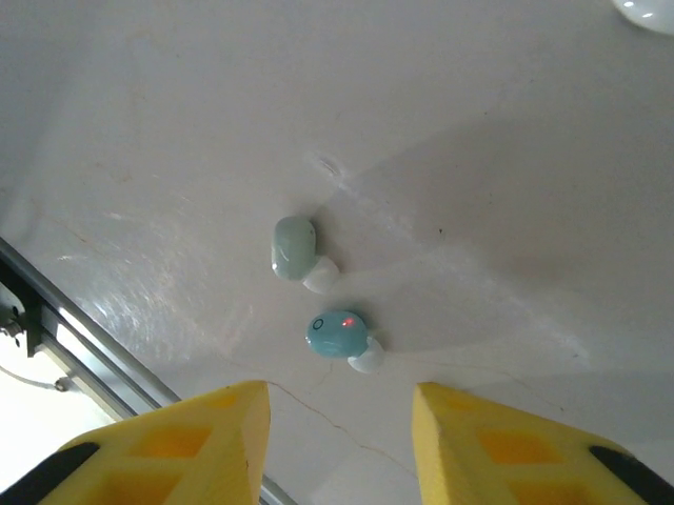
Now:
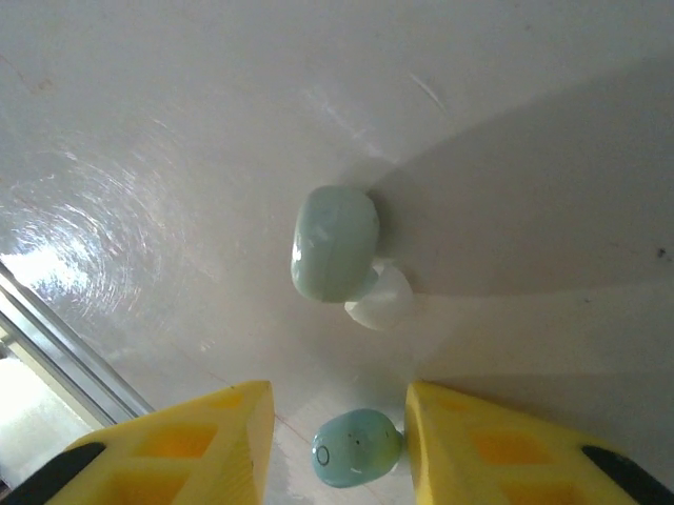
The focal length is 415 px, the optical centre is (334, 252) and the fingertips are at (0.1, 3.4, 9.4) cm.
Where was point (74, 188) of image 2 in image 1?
[140, 241]
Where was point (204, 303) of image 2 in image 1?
[224, 309]
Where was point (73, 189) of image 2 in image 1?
[139, 241]
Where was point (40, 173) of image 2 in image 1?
[117, 233]
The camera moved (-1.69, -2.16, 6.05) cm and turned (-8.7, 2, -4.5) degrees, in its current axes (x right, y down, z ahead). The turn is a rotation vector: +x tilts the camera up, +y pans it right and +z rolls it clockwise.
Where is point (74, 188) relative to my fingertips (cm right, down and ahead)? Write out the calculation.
Match in image 1: (140, 241)
Lens distortion: small
Without the rotation = (140, 241) rotated by (8.7, -2, 4.5) degrees = (122, 160)
Disparity in x = 122 - 74 = 48 px
Pixels from centre = 122 - 334 = -212 px
Depth = (focal length · move right - pixels from centre · move ahead) / disparity = (415 · (-1.69) - (-212) · 6.05) / 48 = (-701.35 - (-1282.6)) / 48 = 581.25 / 48 = 12.1 cm
Right of the camera = (x - centre x) · depth / focal length = (74 - 334) · 12.1 / 415 = -7.6 cm
Down from the camera = (y - centre y) · depth / focal length = (188 - 252) · 12.1 / 415 = -1.9 cm
From the fingertips = (right, down, depth) - fingertips = (-7.6, -1.9, 12.1) - (0.1, 3.4, 9.4) = (-7.7, -5.3, 2.7) cm
If I closed now, would that point be between the fingertips? no
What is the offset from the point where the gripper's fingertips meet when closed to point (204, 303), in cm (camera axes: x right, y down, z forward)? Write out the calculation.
Match in image 1: (224, 309)
Lens distortion: small
Without the rotation = (224, 309) rotated by (8.7, -2, 4.5) degrees = (208, 237)
Disparity in y = 237 - 303 = -66 px
Pixels from centre = 237 - 252 = -15 px
Depth = (focal length · move down - pixels from centre · move ahead) / disparity = (415 · (-2.16) - (-15) · 6.05) / (-66) = (-896.4 - (-90.75)) / (-66) = -805.65 / (-66) = 12.2 cm
Right of the camera = (x - centre x) · depth / focal length = (204 - 334) · 12.2 / 415 = -3.8 cm
Down from the camera = (y - centre y) · depth / focal length = (303 - 252) · 12.2 / 415 = 1.5 cm
From the fingertips = (right, down, depth) - fingertips = (-3.8, 1.5, 12.2) - (0.1, 3.4, 9.4) = (-3.9, -1.9, 2.8) cm
If I closed now, would that point be between the fingertips? no
